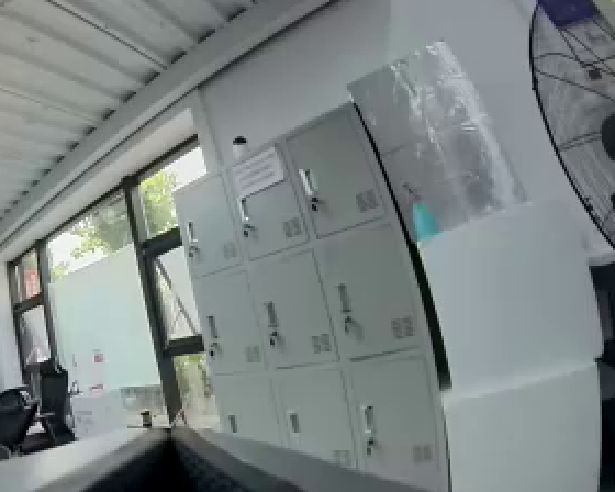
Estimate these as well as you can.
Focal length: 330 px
Say the depth of the point at (126, 117). In metres, please.
=> 2.09 metres.
Work out how far the point at (269, 302) is from the camera's viewpoint. In metres, please.
=> 1.34 metres.
What distance separates the point at (172, 420) from the camera? In metres, please.
=> 2.20 metres.
I want to know how far the point at (126, 117) is from the point at (172, 420). In metres, please.
=> 2.36 metres.
What is the depth value of the point at (363, 378)? In metres, please.
=> 1.20 metres.
camera to the point at (119, 47) distance pls
In metres, please.
=> 1.64 metres.
